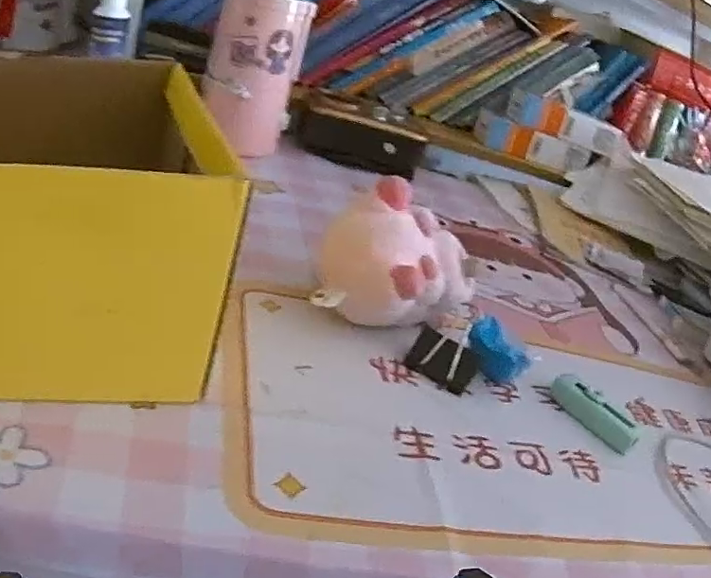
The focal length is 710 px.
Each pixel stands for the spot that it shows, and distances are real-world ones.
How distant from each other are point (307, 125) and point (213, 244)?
0.46 metres

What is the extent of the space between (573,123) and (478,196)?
0.625ft

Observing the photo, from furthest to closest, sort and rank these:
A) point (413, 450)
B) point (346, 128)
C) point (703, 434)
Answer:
point (346, 128)
point (703, 434)
point (413, 450)

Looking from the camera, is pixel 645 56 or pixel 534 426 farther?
pixel 645 56

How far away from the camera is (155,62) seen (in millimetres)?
439

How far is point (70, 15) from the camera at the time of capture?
861 mm

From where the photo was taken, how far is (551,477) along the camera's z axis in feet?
1.24

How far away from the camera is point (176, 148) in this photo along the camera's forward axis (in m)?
0.41

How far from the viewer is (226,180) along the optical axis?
27.9 centimetres

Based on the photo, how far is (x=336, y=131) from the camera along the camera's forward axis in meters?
0.72

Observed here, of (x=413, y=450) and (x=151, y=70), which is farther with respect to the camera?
(x=151, y=70)

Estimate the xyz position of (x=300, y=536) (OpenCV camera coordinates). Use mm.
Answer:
(-22, 103, 283)

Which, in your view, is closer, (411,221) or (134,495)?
(134,495)

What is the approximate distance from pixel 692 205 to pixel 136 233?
2.130 feet

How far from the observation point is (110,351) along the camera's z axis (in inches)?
11.85

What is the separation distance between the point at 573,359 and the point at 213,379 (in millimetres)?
283

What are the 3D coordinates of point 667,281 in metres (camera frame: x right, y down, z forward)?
(0.356, -0.020, 0.751)

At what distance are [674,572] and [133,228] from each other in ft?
1.06

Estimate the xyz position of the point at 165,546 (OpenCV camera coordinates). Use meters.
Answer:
(-0.074, 0.101, 0.259)

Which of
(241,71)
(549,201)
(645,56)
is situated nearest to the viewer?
(241,71)

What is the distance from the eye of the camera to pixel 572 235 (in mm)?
754

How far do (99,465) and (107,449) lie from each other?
0.01 metres

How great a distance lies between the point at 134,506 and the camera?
10.53 inches
